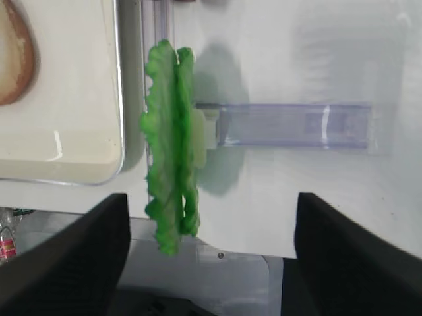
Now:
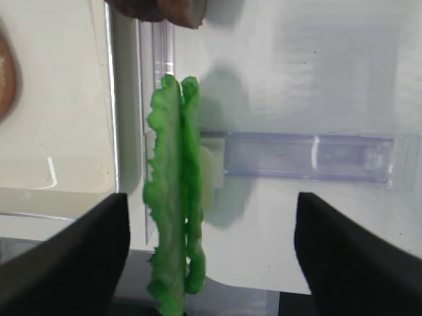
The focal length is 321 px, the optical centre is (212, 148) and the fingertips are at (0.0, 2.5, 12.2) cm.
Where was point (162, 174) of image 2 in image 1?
[156, 108]
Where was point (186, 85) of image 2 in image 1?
[181, 51]
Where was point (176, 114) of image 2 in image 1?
[170, 69]
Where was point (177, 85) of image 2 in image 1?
[173, 50]
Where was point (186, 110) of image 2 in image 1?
[180, 68]
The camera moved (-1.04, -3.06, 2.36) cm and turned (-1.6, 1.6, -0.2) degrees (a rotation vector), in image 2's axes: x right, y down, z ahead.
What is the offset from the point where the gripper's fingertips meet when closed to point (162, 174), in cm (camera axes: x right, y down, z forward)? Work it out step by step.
Same point in image 1: (156, 108)
Lens distortion: small
With the camera's turn undone = (156, 108) rotated by (1.6, -1.6, 0.2) degrees = (147, 98)
Parallax in y = 98 − 174 = -76 px
Pixels from centre = 98 − 148 = -50 px
Depth = (focal length × move down − pixels from centre × move ahead) / parallax = (321 × (-3.06) − (-50) × 2.36) / (-76) = (-982.26 − (-118)) / (-76) = -864.26 / (-76) = 11.4 cm
Right of the camera = (x − centre x) × depth / focal length = (162 − 212) × 11.4 / 321 = -1.8 cm
Down from the camera = (y − centre y) × depth / focal length = (174 − 148) × 11.4 / 321 = 0.9 cm
Offset = (right, down, depth) − fingertips = (-1.8, 0.9, 11.4) − (0.0, 2.5, 12.2) = (-1.8, -1.6, -0.8) cm
Between the fingers? maybe
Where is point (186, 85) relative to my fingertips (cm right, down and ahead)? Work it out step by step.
Same point in image 1: (181, 51)
Lens distortion: small
With the camera's turn undone = (181, 51) rotated by (1.6, -1.6, 0.2) degrees = (172, 41)
Parallax in y = 41 − 85 = -44 px
Pixels from centre = 41 − 148 = -107 px
Depth = (focal length × move down − pixels from centre × move ahead) / parallax = (321 × (-3.06) − (-107) × 2.36) / (-44) = (-982.26 − (-252.52)) / (-44) = -729.74 / (-44) = 16.6 cm
Right of the camera = (x − centre x) × depth / focal length = (186 − 212) × 16.6 / 321 = -1.3 cm
Down from the camera = (y − centre y) × depth / focal length = (85 − 148) × 16.6 / 321 = -3.3 cm
Offset = (right, down, depth) − fingertips = (-1.3, -3.3, 16.6) − (0.0, 2.5, 12.2) = (-1.3, -5.8, 4.4) cm
Between the fingers? no
